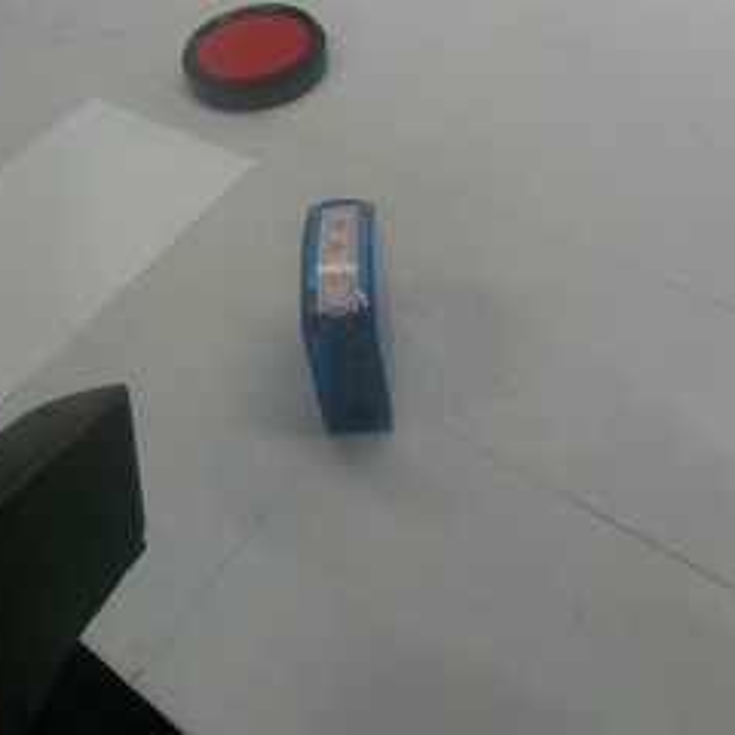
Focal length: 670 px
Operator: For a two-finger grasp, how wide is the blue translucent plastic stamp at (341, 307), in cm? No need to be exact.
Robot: Looks like 2 centimeters.
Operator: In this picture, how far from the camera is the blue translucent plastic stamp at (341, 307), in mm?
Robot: The blue translucent plastic stamp at (341, 307) sits about 169 millimeters away.
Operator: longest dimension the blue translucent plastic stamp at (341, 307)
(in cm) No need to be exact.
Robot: It's about 7 centimeters long.
